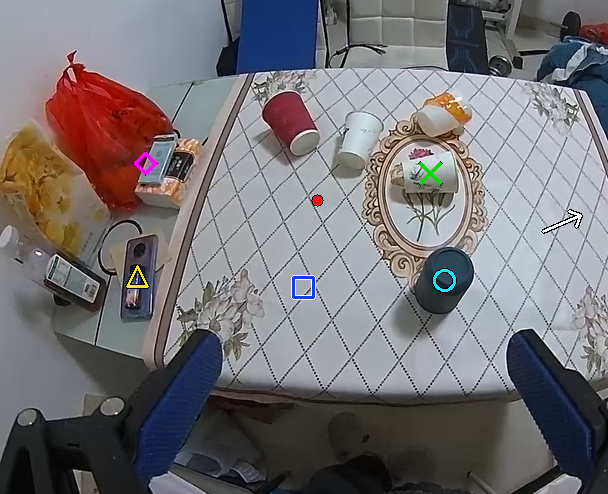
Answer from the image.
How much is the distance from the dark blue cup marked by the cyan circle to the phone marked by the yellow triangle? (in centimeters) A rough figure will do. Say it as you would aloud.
Fifty-one centimetres
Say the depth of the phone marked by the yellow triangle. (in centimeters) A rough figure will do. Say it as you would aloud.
Fifty-nine centimetres
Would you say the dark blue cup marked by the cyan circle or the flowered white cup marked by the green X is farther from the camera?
The flowered white cup
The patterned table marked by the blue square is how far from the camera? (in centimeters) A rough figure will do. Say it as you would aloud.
Fifty-four centimetres
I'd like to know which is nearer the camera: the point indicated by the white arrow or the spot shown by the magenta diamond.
The point indicated by the white arrow
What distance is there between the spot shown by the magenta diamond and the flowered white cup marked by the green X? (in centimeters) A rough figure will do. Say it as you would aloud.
Fifty-three centimetres
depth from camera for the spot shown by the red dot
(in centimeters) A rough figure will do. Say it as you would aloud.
Sixty-one centimetres
